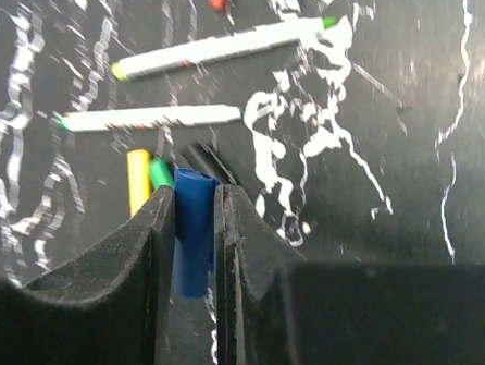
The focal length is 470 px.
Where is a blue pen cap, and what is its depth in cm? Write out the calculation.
Pixel: (194, 184)
Edge pixels: (196, 171), (196, 297)
Size in the image = 297 - 171 = 126 px
Real size ≈ 4.1 cm
Distance from the camera = focal length × real size / size in the image = 470 × 4.1 / 126 = 15.3 cm
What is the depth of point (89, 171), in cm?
30.7
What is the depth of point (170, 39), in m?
0.280
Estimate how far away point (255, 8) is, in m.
0.256
